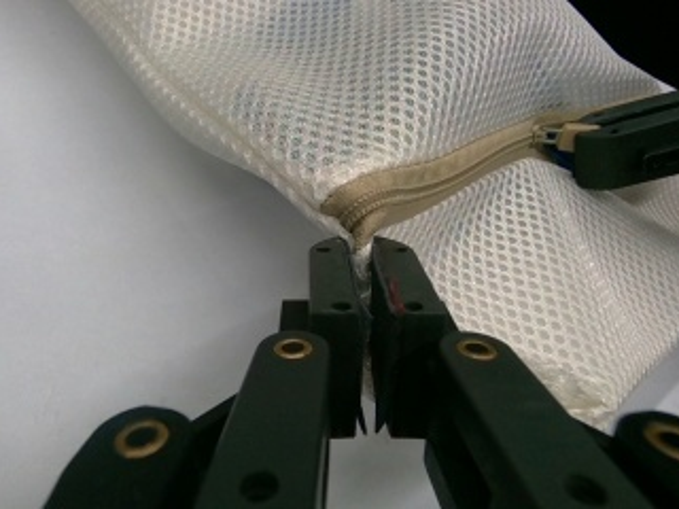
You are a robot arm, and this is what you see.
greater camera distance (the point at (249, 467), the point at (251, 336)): The point at (251, 336)
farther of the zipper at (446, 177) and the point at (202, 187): The point at (202, 187)
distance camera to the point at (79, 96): 205 millimetres
